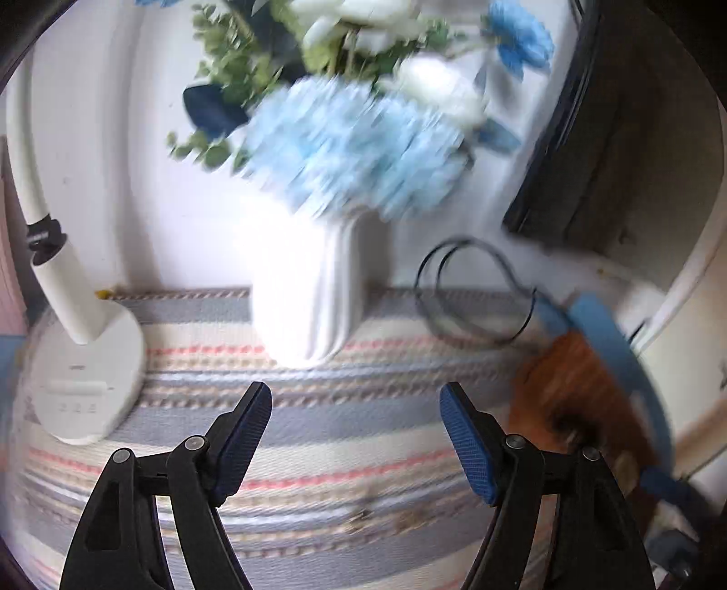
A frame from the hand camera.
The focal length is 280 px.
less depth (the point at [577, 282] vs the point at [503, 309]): the point at [503, 309]
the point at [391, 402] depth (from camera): 24.9 cm
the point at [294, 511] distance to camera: 16.7 cm
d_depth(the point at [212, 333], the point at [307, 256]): 8.7 cm
